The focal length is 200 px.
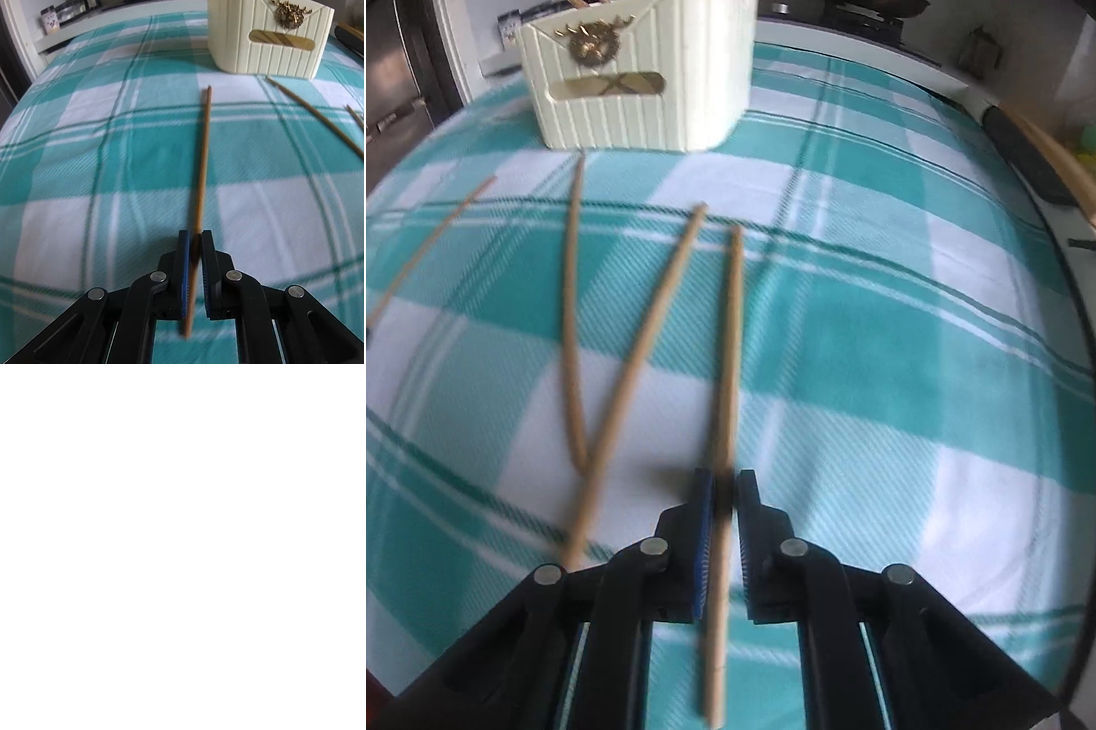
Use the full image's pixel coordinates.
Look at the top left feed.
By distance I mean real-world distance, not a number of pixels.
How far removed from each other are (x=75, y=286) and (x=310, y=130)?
0.25 m

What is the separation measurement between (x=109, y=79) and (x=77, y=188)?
0.18 meters

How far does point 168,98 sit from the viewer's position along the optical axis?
8.26 inches

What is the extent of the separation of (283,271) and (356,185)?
113mm

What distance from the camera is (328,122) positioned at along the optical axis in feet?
0.57

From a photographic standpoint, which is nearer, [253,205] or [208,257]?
[208,257]

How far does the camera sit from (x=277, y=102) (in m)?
0.20

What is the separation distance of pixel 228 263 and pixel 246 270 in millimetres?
36

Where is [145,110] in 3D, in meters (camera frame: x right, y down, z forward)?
(-0.039, -0.076, 0.201)

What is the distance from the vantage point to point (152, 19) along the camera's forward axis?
1.483 ft

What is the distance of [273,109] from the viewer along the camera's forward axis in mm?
190

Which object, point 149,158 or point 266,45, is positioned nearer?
point 149,158

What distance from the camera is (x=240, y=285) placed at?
6.6 cm

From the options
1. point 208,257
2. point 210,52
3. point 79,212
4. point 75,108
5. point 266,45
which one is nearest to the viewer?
point 208,257

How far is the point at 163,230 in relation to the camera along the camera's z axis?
0.13 m

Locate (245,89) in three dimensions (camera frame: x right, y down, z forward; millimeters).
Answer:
(73, -109, 212)

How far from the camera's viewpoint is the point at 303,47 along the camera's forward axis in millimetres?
184
